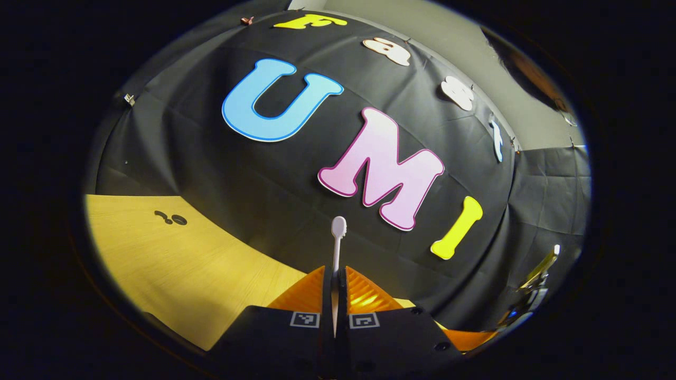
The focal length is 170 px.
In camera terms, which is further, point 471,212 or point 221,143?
point 471,212

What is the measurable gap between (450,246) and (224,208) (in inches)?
31.88

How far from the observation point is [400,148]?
0.461m

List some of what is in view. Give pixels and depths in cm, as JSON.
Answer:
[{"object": "toothbrush", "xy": [338, 232], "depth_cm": 15.0}]

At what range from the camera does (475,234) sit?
1.786 feet

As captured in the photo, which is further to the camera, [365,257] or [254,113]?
[365,257]

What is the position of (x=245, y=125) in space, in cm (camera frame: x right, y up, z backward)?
(-25.2, 21.2, -38.0)

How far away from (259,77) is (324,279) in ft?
1.929

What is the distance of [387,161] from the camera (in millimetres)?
458

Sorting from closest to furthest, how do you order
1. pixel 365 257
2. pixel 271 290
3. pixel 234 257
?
pixel 271 290 → pixel 234 257 → pixel 365 257

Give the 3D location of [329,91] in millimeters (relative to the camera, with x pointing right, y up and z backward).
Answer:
(-24, 335, -407)

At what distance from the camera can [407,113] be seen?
0.454 m

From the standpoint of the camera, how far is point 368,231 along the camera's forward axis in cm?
47.5

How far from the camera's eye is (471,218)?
52.7cm

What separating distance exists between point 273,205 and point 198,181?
0.271m

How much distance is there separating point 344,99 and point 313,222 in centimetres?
41.0

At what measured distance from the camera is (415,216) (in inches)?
19.38

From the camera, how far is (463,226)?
0.525 meters
